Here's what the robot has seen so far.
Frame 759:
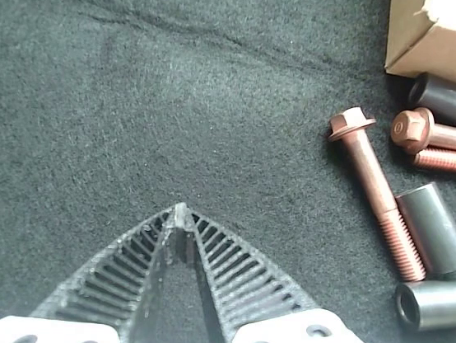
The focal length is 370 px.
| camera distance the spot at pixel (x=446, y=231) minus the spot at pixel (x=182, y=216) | 3.7cm |
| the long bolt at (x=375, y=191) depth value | 16.1cm |
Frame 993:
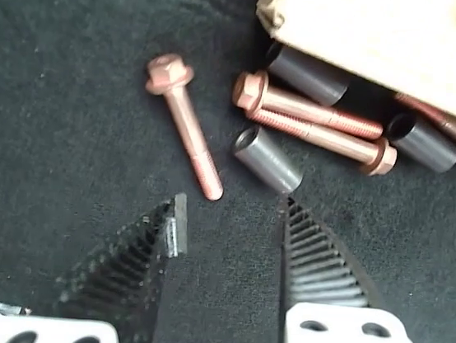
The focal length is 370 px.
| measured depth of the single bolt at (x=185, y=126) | 16.1cm |
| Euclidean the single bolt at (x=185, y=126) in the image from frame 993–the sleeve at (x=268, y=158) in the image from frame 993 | 4.0cm |
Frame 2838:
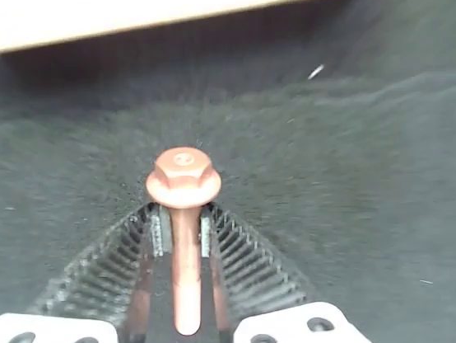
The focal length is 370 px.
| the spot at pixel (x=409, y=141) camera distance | 16.6cm |
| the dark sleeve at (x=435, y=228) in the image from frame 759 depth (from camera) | 15.4cm |
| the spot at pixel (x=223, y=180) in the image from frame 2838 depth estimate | 16.2cm |
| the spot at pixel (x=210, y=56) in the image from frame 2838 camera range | 14.2cm |
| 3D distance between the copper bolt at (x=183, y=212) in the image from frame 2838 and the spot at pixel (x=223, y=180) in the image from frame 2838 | 4.4cm |
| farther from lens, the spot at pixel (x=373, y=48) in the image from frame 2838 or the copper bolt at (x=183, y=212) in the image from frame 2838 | the spot at pixel (x=373, y=48) in the image from frame 2838 |
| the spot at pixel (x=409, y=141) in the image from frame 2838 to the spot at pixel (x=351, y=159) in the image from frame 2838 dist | 2.6cm |
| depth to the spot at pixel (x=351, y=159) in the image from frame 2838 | 16.6cm |
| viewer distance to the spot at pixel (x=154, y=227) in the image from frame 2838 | 11.8cm |
